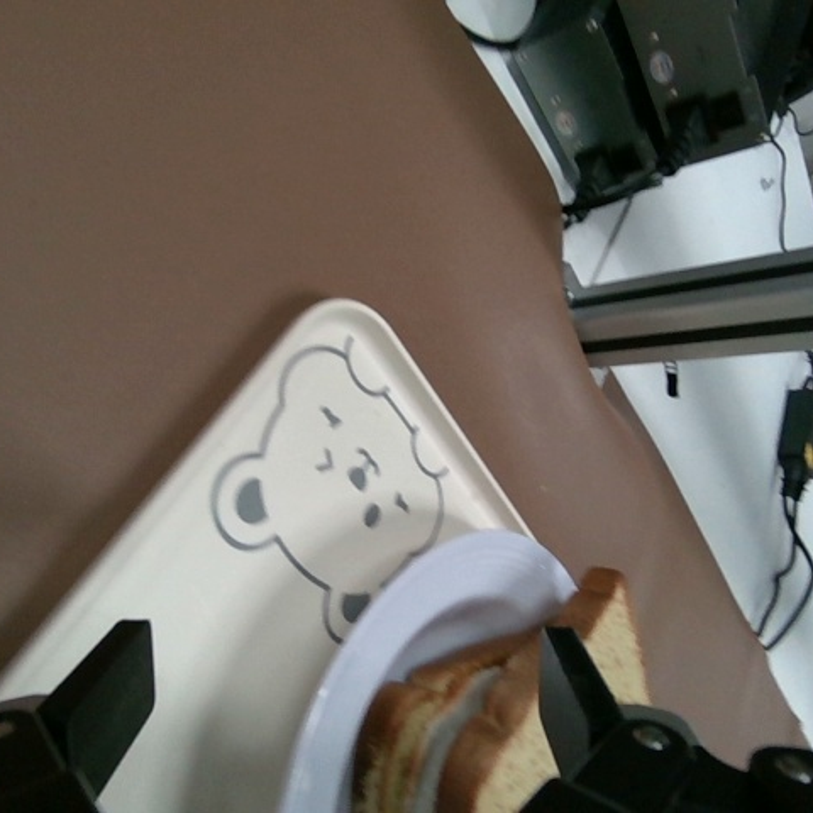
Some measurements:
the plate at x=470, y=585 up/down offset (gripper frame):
2.5 centimetres down
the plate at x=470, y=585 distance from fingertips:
13.5 centimetres
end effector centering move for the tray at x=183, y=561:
6.0 centimetres left, then 0.6 centimetres up
